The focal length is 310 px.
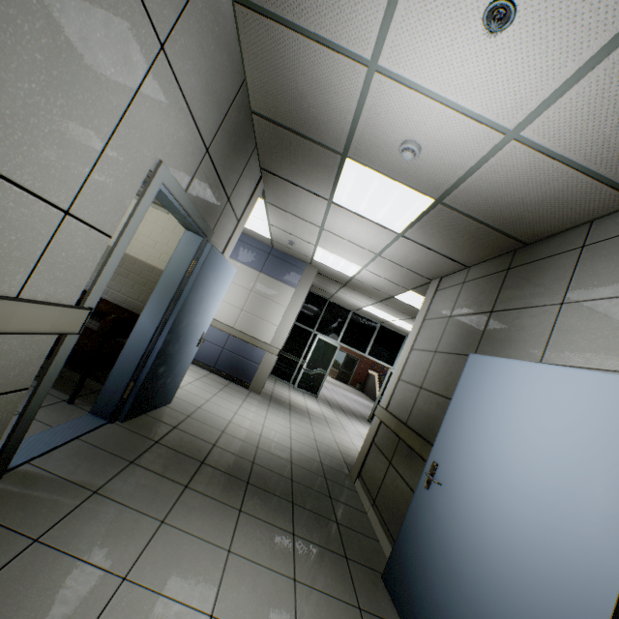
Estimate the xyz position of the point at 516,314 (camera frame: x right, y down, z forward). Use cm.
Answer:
(185, 5, 276)

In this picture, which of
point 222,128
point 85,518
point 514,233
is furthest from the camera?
point 514,233

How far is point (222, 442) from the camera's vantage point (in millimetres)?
3789

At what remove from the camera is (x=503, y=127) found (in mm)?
1992

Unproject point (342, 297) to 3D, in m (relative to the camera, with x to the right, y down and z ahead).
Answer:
(1.03, -0.37, 9.59)

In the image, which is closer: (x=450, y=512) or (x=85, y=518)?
(x=85, y=518)

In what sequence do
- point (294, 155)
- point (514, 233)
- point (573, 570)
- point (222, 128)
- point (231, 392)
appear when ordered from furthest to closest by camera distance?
point (231, 392), point (294, 155), point (514, 233), point (222, 128), point (573, 570)

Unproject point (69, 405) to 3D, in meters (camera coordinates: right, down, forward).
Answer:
(-2.35, 0.94, 3.03)

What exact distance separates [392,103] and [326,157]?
103cm

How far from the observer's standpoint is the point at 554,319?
91.7 inches

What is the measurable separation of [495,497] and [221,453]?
2703 millimetres

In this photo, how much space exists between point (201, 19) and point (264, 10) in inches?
16.6

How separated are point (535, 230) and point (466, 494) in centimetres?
229

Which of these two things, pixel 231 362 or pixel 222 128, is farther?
pixel 231 362

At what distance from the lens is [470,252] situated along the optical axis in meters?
3.64

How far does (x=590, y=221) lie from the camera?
94.9 inches

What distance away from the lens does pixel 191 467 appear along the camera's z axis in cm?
293

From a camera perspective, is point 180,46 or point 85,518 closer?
point 180,46

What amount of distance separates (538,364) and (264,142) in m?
3.23

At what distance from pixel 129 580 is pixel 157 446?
1.50m

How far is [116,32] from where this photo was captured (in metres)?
1.35

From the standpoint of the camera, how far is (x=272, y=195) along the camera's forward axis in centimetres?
461

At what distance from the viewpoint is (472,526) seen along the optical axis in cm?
200
